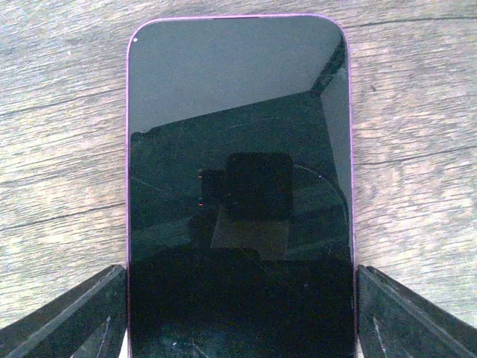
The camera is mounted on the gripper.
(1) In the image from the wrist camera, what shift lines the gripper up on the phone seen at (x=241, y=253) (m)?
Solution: left by 0.000, up by 0.013
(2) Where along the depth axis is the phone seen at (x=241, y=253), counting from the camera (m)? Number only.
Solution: 0.089
